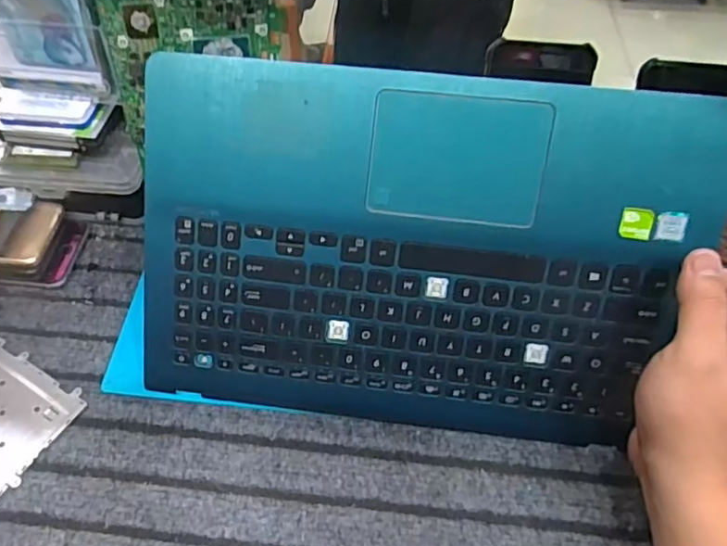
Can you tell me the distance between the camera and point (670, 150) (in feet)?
1.187

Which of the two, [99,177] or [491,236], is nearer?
[491,236]

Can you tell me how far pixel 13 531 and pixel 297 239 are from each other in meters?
0.266

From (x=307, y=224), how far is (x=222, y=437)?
0.536 feet

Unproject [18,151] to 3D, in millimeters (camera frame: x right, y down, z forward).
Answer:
(-303, -106, 500)

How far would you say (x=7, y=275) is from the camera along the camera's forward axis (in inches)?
18.37

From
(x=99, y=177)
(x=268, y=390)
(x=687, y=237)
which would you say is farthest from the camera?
(x=99, y=177)

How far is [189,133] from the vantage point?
0.374 meters

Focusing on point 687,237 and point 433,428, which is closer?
point 687,237

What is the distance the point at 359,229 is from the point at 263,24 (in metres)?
0.187

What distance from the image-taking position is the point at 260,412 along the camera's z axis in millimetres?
422

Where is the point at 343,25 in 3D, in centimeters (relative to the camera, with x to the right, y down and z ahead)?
(-4.5, -48.2, 117.6)

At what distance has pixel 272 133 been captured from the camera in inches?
14.68

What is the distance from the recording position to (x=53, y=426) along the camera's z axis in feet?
1.319

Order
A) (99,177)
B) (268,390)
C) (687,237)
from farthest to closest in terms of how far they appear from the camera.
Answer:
(99,177), (268,390), (687,237)

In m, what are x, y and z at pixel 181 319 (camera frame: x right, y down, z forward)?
(-0.129, 0.033, 0.400)

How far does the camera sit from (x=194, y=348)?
1.327ft

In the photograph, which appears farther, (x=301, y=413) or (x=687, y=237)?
(x=301, y=413)

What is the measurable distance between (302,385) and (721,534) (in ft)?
0.835

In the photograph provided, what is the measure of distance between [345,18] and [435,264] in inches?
36.08

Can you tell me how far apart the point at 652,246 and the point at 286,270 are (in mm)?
229

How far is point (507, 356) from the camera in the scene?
0.399 meters

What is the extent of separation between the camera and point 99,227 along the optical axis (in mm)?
526
